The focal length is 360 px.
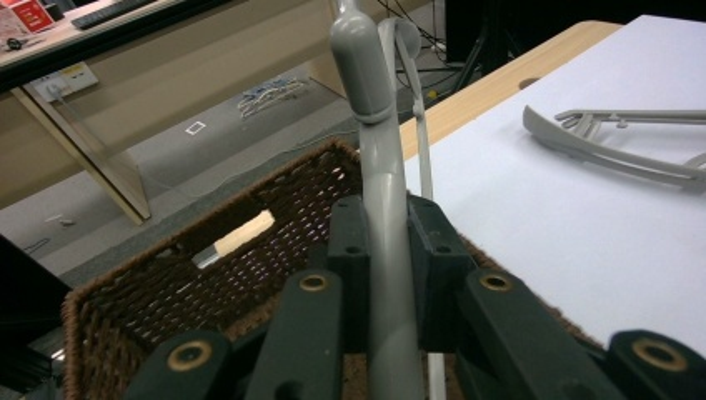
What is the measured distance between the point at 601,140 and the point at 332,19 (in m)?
1.448

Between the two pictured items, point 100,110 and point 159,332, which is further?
point 100,110

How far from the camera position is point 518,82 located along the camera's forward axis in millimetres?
592

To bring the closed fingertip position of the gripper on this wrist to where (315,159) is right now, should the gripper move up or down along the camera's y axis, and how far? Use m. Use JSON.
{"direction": "up", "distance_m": 0.045}

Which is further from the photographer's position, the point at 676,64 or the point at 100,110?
the point at 100,110

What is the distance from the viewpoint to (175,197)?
1692 mm

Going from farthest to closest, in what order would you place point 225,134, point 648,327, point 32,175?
point 225,134 > point 32,175 > point 648,327

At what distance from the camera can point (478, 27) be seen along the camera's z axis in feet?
4.783

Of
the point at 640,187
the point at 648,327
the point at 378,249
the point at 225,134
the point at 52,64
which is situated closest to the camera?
the point at 378,249

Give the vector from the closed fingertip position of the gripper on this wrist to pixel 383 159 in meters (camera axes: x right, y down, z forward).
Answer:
(0.000, -0.020, 0.001)

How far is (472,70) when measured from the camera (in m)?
1.500

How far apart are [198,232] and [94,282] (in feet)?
0.265

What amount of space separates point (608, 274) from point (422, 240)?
12.70 inches

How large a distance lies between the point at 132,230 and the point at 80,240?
0.850 ft

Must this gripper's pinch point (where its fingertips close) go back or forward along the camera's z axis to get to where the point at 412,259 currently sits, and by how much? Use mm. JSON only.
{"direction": "back", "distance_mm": 22}

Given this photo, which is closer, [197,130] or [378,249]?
[378,249]

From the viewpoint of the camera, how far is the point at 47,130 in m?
1.222

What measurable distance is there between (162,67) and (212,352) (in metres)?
1.579

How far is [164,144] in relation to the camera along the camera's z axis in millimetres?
2098

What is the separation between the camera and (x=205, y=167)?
182.2 cm

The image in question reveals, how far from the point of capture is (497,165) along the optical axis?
1.465 feet

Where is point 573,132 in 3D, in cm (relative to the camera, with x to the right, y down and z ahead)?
(25.8, -8.0, 42.1)

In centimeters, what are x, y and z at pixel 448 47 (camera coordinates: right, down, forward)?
(41.0, -65.9, 155.2)

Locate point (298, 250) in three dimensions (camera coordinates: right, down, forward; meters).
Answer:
(-0.055, 0.051, 0.365)

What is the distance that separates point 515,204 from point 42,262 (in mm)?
1937

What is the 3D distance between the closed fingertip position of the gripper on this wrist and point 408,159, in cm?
39.7

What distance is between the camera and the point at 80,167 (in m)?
1.346
